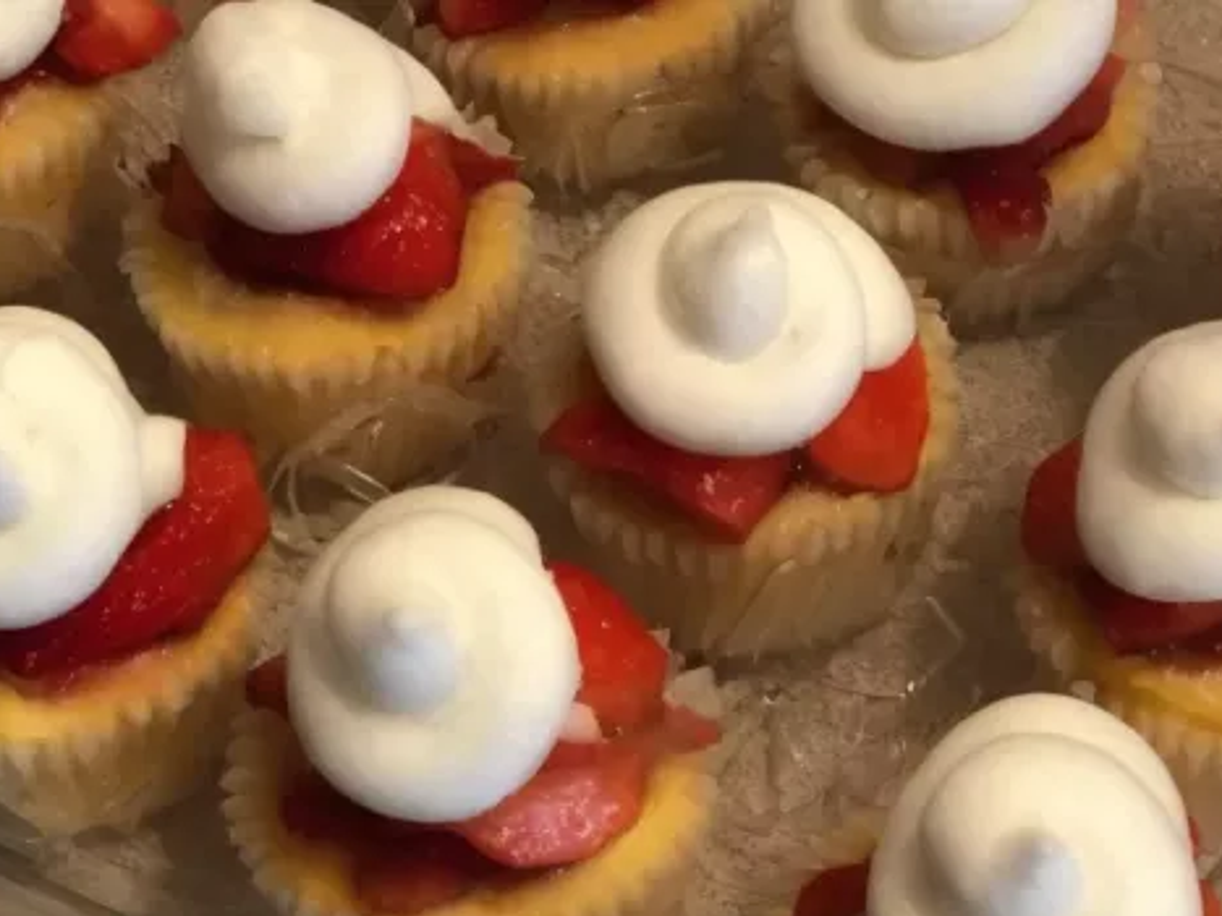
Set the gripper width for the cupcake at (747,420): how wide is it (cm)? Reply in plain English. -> The cupcake at (747,420) is approximately 6.4 cm in width.
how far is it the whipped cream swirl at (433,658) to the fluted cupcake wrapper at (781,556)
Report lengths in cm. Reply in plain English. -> The whipped cream swirl at (433,658) and the fluted cupcake wrapper at (781,556) sit about 8.9 cm from each other.
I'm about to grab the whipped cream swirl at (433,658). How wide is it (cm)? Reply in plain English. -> To fit around the whipped cream swirl at (433,658), the fingers should spread 4.6 cm.
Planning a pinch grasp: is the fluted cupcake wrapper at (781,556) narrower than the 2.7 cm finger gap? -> No.
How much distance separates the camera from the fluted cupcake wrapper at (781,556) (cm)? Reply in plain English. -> The fluted cupcake wrapper at (781,556) lies at roughly 51.7 cm from the camera.
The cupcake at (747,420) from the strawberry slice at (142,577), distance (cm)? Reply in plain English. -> The Euclidean distance from the cupcake at (747,420) to the strawberry slice at (142,577) measures 9.4 cm.
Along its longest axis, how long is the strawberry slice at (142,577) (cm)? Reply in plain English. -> Judging from the image, the strawberry slice at (142,577) is about 4.7 cm long.
